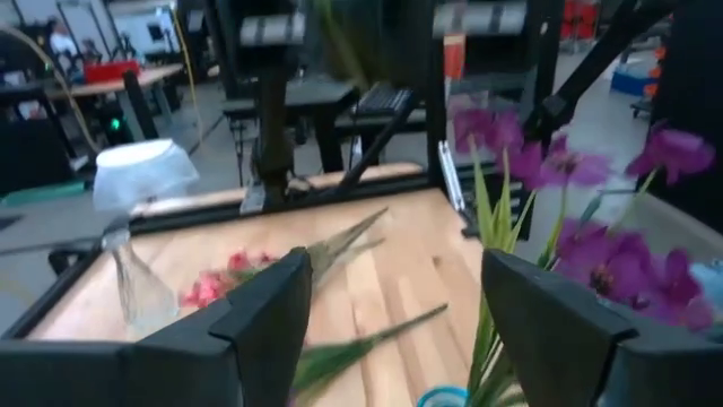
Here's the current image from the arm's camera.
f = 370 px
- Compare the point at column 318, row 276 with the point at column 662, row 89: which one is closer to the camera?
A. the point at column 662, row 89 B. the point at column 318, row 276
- B. the point at column 318, row 276
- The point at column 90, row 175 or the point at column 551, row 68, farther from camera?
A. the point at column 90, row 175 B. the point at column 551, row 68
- A. the point at column 90, row 175
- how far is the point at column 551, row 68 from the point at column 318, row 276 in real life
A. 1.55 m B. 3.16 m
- B. 3.16 m
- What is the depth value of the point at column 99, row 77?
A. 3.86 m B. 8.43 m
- A. 3.86 m
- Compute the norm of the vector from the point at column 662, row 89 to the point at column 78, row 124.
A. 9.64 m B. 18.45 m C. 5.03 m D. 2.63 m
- C. 5.03 m
